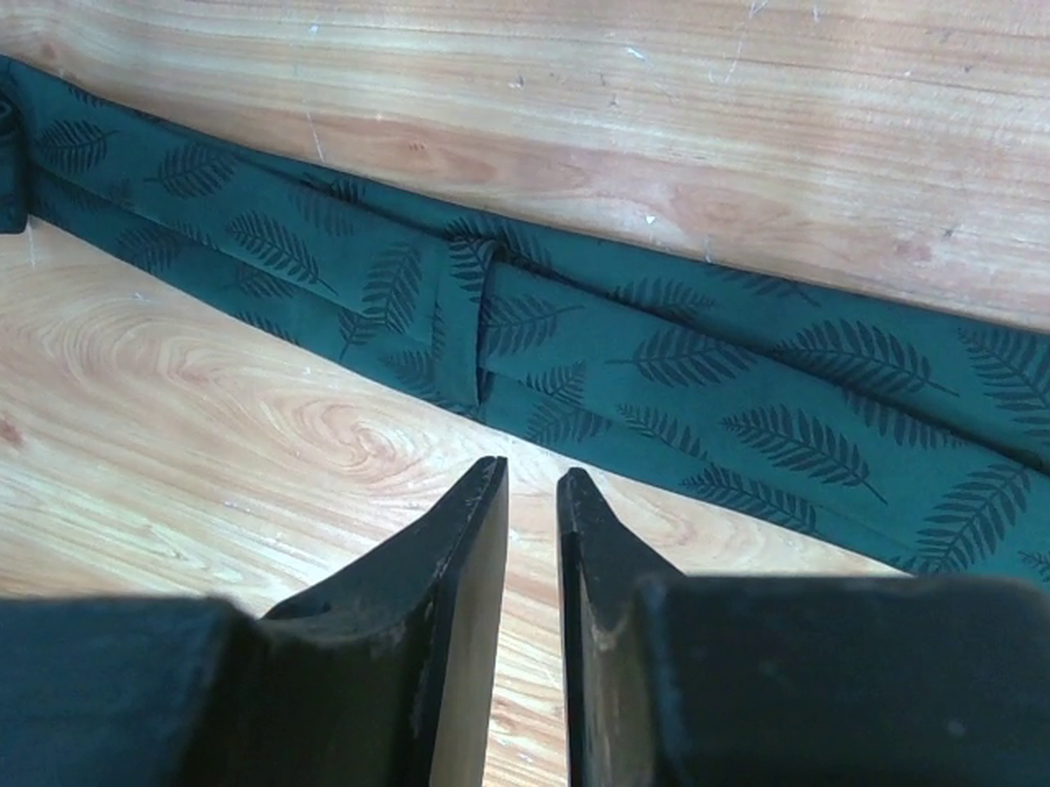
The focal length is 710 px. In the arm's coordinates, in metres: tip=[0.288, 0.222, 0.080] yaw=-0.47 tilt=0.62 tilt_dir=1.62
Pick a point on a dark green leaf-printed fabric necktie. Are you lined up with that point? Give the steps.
Dark green leaf-printed fabric necktie: at (957, 443)
Spot straight below the gripper: (605, 388)
Offset right in the picture ~ 0.091 m
Offset up in the picture ~ -0.005 m
Picture right, in the arm's axes = (cos(yaw), sin(yaw)) = (cos(-0.47), sin(-0.47)) = (0.892, -0.453)
Picture up, in the arm's axes = (-sin(yaw), cos(yaw)) = (0.453, 0.892)
Move = offset right * picture right + offset up * picture up = 0.091 * (0.892, -0.453) + (-0.005) * (0.453, 0.892) = (0.079, -0.046) m
Target = tip + move = (0.288, 0.222) + (0.079, -0.046) = (0.367, 0.176) m
Length of the move = sqrt(0.079**2 + (-0.046)**2) = 0.091 m
Lined up (within 0.02 m)? 0.091 >= 0.02, so no
